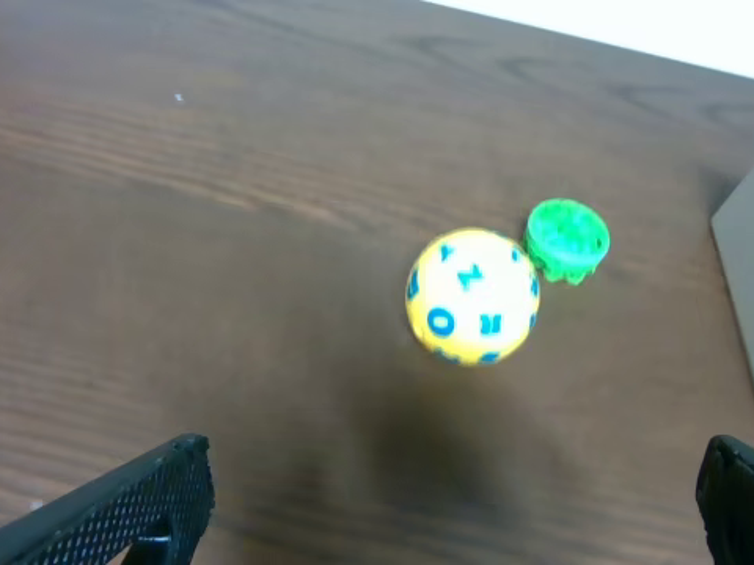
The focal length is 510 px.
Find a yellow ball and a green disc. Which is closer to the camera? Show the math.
Yellow ball: pixel (470, 297), depth ≈ 22.2 cm
Green disc: pixel (567, 237), depth ≈ 30.9 cm
Compare the depths: 22.2 < 30.9
Closer to the camera: yellow ball
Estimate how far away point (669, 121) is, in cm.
46.9
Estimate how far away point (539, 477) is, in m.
0.237
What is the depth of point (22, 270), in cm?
25.3
